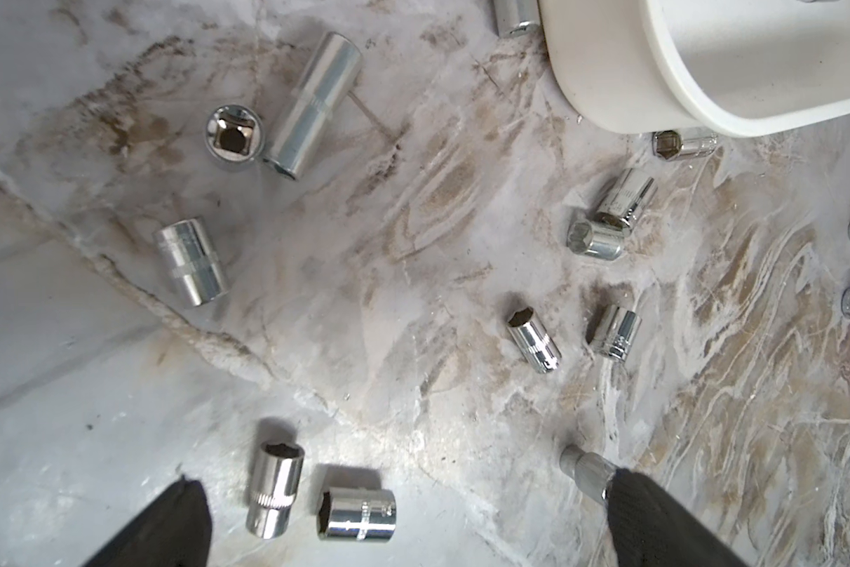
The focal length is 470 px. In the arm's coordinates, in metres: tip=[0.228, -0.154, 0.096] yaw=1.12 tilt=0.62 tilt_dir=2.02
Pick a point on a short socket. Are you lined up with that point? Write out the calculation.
Short socket: at (355, 516)
Going straight down, the gripper lands at: (316, 380)
Offset right in the picture ~ 0.010 m
Offset up in the picture ~ -0.042 m
Picture right, in the arm's axes = (cos(yaw), sin(yaw)) = (cos(1.12), sin(1.12)) = (0.436, 0.900)
Picture up, in the arm's axes = (-sin(yaw), cos(yaw)) = (-0.900, 0.436)
Move = offset right * picture right + offset up * picture up = 0.010 * (0.436, 0.900) + (-0.042) * (-0.900, 0.436) = (0.042, -0.009) m
Goal = tip + move = (0.228, -0.154) + (0.042, -0.009) = (0.270, -0.163) m
Length of the move = sqrt(0.042**2 + (-0.009)**2) = 0.043 m
Lined up (within 0.02 m)? 0.043 >= 0.02, so no
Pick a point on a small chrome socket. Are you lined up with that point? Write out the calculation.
Small chrome socket: at (532, 340)
Going straight down, the gripper lands at: (316, 380)
Offset right in the picture ~ 0.087 m
Offset up in the picture ~ 0.009 m
Picture right, in the arm's axes = (cos(yaw), sin(yaw)) = (cos(1.12), sin(1.12)) = (0.436, 0.900)
Picture up, in the arm's axes = (-sin(yaw), cos(yaw)) = (-0.900, 0.436)
Move = offset right * picture right + offset up * picture up = 0.087 * (0.436, 0.900) + 0.009 * (-0.900, 0.436) = (0.030, 0.082) m
Goal = tip + move = (0.228, -0.154) + (0.030, 0.082) = (0.258, -0.072) m
Length of the move = sqrt(0.030**2 + 0.082**2) = 0.087 m
Lined up (within 0.02 m)? 0.087 >= 0.02, so no
